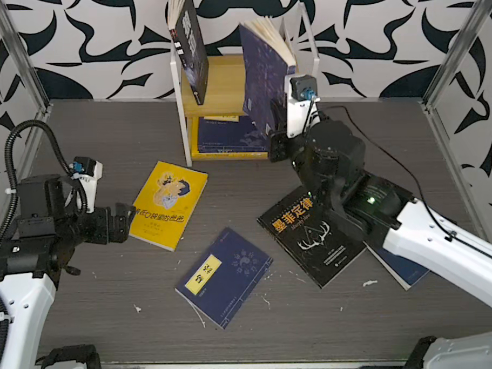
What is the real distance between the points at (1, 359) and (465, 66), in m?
1.234
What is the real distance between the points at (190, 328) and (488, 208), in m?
0.791
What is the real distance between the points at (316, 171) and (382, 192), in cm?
9.0
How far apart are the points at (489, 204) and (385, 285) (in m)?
0.382
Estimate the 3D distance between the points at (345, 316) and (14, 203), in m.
0.671
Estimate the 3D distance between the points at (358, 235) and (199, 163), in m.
0.607
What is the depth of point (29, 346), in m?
0.467
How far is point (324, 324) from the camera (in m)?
0.839
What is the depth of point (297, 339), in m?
0.817
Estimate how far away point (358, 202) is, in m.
0.526
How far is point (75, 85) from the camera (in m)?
1.244
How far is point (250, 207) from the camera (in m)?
0.998
